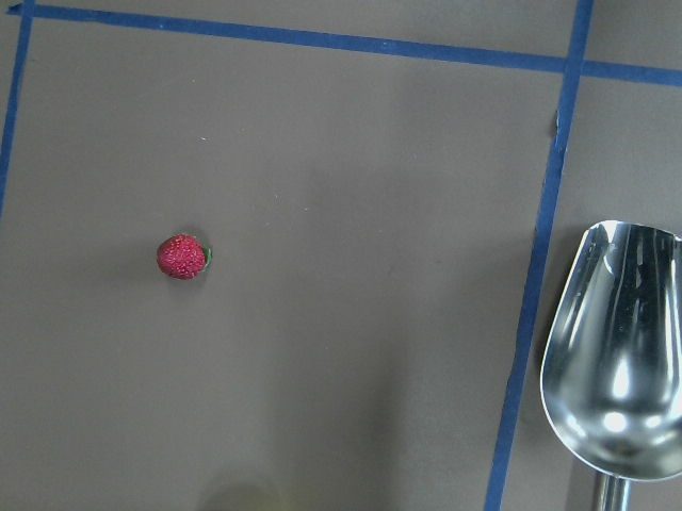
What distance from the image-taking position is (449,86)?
1.070 feet

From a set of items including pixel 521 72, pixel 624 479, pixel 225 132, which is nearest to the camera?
pixel 624 479

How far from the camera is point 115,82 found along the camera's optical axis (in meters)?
0.362

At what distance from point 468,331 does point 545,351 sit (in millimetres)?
48

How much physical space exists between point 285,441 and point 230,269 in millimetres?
127

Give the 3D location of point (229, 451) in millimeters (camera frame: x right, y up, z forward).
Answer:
(-81, -142, 352)

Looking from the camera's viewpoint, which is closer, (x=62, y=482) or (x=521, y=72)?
(x=521, y=72)

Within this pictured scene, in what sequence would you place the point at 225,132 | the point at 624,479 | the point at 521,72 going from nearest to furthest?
the point at 624,479 → the point at 521,72 → the point at 225,132

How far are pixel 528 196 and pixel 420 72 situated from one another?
108 mm

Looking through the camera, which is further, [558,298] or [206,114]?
[206,114]

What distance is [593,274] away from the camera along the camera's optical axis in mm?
303

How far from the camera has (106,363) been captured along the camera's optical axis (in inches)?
14.40

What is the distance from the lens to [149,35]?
0.358m

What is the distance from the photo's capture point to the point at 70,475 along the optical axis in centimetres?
37.1

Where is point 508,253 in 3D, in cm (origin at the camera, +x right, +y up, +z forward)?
(10.9, 0.0, 32.2)

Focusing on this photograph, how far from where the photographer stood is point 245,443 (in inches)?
13.79

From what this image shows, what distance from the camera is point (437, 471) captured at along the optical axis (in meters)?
0.330

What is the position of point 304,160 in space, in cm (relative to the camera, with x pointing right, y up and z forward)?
(-2.6, 6.5, 34.2)

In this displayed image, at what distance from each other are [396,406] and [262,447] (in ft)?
0.329

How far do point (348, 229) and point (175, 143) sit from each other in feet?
0.464

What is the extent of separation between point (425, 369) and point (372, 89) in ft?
0.632

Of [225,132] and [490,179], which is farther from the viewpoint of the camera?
[225,132]

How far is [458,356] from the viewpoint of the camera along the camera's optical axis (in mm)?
327
